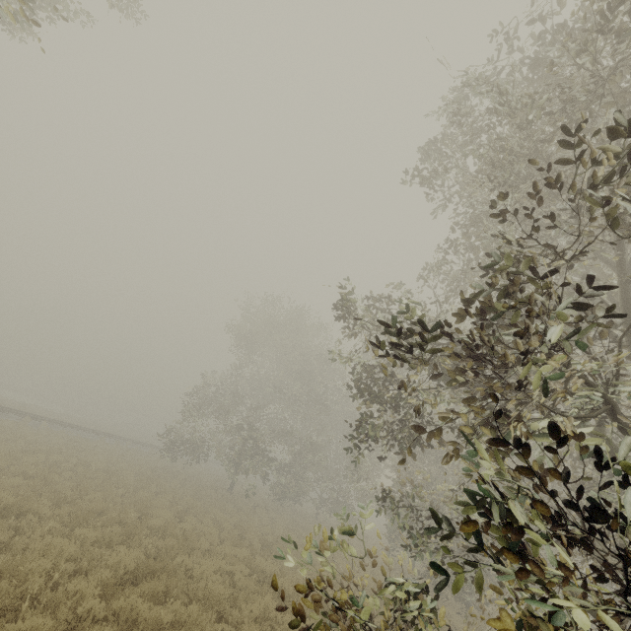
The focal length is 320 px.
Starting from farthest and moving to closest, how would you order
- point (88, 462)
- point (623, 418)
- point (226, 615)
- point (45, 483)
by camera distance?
point (88, 462)
point (45, 483)
point (226, 615)
point (623, 418)

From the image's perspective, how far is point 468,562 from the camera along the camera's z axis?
2346 mm

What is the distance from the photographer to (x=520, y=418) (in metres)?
3.63

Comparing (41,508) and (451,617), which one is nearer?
(41,508)

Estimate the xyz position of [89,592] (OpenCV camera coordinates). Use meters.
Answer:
(-4.28, 5.24, 5.97)

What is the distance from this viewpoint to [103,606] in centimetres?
584

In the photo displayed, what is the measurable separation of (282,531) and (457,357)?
63.4 ft

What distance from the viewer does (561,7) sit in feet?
19.7

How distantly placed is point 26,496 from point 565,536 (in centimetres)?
1339

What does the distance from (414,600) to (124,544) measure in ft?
31.5

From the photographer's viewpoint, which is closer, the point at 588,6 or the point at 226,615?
the point at 588,6

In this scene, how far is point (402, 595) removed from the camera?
10.9 ft

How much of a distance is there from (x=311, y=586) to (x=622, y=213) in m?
5.44

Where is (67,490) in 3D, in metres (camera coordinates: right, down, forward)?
(-9.35, 6.60, 11.90)

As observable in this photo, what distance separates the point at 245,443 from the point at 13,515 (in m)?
14.4

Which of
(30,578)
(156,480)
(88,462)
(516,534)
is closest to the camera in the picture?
(516,534)

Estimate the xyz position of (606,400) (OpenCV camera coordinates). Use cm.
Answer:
(350, 102, 379)

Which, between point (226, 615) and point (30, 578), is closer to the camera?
point (30, 578)

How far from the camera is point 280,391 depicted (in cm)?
2420

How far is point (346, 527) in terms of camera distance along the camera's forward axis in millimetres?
4023

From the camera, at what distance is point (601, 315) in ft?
7.61
